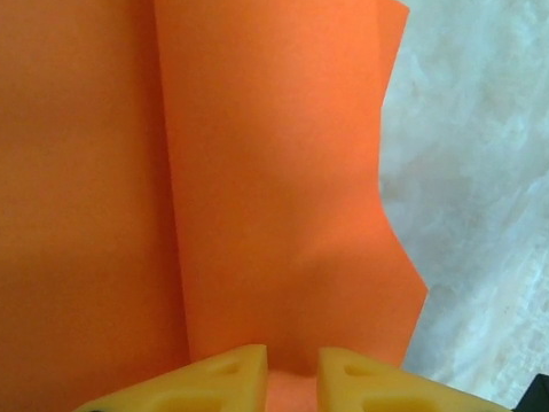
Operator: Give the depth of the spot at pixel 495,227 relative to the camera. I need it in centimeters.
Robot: approximately 18.9 centimeters
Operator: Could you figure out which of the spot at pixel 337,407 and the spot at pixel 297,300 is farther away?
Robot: the spot at pixel 297,300
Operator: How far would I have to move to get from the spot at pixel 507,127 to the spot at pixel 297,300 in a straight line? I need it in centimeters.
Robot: approximately 12.2 centimeters
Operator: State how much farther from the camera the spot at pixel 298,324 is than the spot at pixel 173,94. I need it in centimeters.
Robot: approximately 2.2 centimeters
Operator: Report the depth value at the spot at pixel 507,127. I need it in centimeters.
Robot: approximately 16.8 centimeters
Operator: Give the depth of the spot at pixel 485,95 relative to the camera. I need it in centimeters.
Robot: approximately 14.8 centimeters
